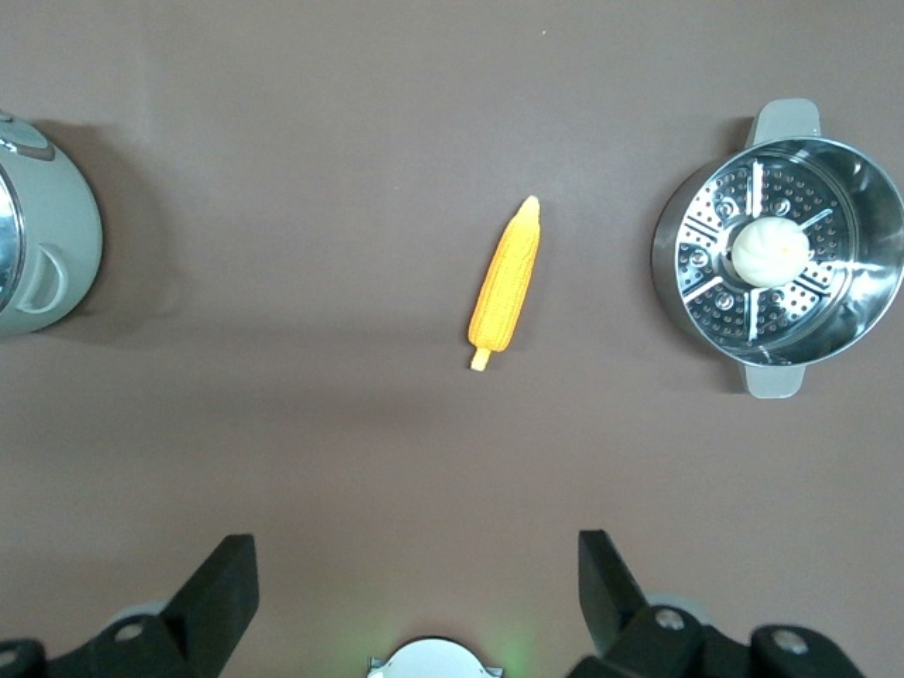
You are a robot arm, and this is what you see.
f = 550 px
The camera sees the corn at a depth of 61.3 centimeters.
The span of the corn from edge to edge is 4.6 centimeters.
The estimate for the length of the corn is 21.0 centimeters.
